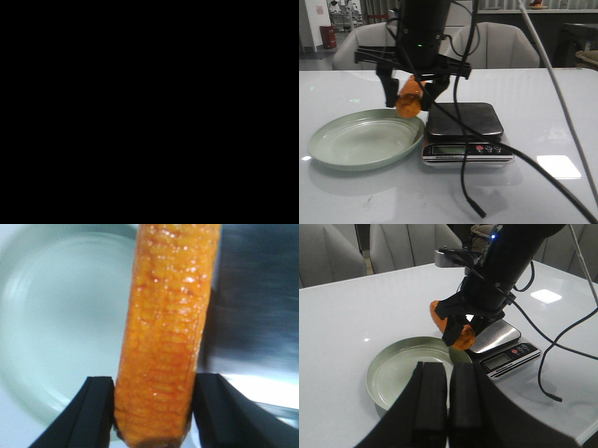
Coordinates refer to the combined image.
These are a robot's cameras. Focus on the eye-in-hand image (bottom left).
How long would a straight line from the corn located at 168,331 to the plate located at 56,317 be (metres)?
roughly 0.157 metres
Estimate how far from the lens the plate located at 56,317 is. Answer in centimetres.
roughly 21.9 centimetres
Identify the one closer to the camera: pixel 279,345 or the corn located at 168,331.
the corn located at 168,331
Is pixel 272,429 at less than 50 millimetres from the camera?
no
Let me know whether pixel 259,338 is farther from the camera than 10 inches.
no
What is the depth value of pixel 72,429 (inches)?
roughly 3.0 inches
